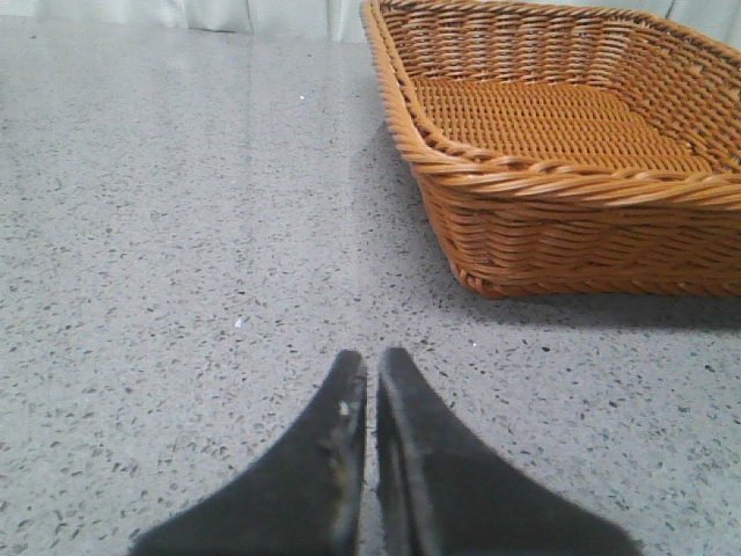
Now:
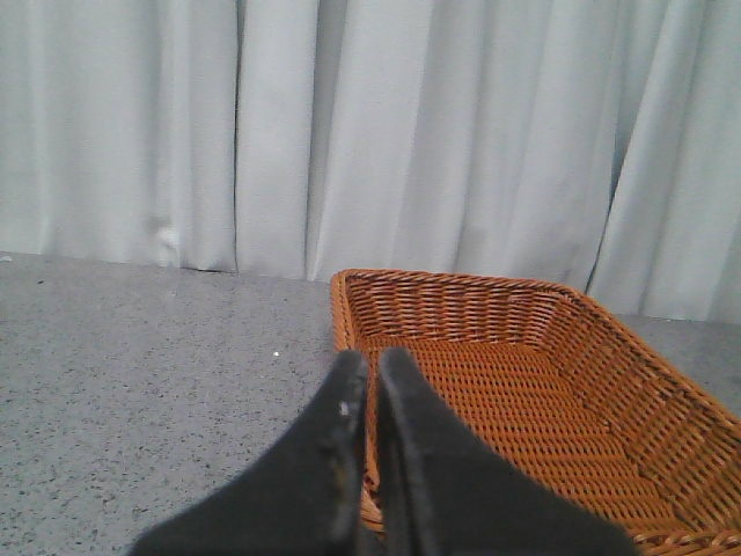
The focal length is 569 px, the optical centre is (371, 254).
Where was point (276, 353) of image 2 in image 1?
[302, 98]
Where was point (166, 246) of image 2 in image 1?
[169, 1]
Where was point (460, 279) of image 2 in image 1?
[514, 7]
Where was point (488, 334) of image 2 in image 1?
[545, 74]
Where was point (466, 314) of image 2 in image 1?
[520, 51]
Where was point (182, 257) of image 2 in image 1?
[188, 14]
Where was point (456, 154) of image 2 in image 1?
out of view
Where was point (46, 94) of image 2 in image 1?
out of view
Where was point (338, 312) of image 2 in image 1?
[373, 24]
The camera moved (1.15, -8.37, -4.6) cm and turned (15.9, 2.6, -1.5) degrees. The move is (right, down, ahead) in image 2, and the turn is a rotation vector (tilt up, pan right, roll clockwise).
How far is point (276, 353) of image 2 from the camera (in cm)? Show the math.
In image 1: (302, 98)
Lens distortion: small
Without the rotation = (302, 98) rotated by (-15.9, -2.6, 1.5) degrees = (280, 257)
Shift in y = 257 − 353 = -96 px
Pixels from centre = 257 − 254 = 3 px
Depth = (focal length × move down − pixels from centre × move ahead) / shift = (569 × (-8.37) − 3 × (-4.6)) / (-96) = (-4762.53 − (-13.8)) / (-96) = -4748.73 / (-96) = 49.5 cm
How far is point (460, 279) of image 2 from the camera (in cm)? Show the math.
In image 1: (514, 7)
Lens distortion: small
Without the rotation = (514, 7) rotated by (-15.9, -2.6, 1.5) degrees = (481, 183)
Shift in y = 183 − 279 = -96 px
Pixels from centre = 183 − 254 = -71 px
Depth = (focal length × move down − pixels from centre × move ahead) / shift = (569 × (-8.37) − (-71) × (-4.6)) / (-96) = (-4762.53 − 326.6) / (-96) = -5089.13 / (-96) = 53.0 cm
